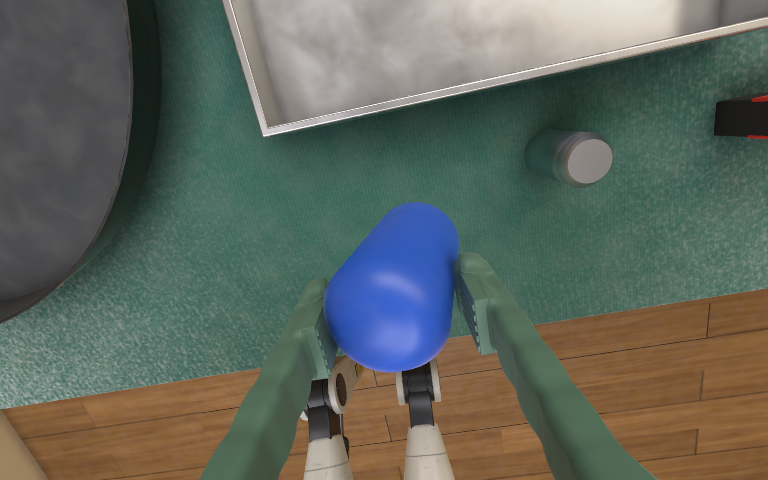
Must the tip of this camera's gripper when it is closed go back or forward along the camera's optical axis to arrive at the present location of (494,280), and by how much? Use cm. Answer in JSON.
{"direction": "back", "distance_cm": 2.5}

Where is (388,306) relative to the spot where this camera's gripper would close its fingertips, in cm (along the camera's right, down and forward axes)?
(-0.5, -0.4, -4.5)

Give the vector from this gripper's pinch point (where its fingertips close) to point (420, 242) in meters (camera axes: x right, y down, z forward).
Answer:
(0.010, -0.027, -0.018)

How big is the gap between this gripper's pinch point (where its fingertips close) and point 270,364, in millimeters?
71

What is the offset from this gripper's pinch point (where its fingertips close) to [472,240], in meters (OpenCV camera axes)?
(0.091, -0.028, 0.214)

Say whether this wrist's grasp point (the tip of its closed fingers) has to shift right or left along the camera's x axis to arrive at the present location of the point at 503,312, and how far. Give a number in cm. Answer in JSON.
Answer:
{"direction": "right", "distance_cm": 3.6}

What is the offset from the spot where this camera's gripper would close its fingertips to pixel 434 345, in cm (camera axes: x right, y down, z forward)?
(1.3, 1.2, -3.8)

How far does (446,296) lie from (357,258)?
0.125 ft

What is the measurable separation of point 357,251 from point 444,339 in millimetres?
51

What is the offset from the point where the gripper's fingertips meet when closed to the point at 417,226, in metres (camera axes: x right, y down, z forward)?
(0.010, -0.035, 0.000)

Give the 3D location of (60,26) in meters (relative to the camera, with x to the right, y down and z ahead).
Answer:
(-0.302, -0.199, 0.328)

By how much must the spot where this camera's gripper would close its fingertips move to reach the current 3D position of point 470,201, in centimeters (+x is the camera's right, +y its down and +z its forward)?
(8.5, -6.9, 20.0)

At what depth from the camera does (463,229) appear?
385 mm

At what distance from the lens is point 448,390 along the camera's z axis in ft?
4.458

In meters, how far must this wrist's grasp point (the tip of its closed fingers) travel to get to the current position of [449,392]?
1.336

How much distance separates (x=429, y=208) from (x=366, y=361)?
0.330 ft

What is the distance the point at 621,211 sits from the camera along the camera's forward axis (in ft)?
1.226

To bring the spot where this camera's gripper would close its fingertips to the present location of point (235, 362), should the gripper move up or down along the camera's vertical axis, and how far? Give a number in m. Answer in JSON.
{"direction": "down", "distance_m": 0.128}

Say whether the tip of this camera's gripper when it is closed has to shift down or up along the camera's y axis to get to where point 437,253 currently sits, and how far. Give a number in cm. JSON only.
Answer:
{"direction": "up", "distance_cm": 2.2}

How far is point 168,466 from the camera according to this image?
1528mm
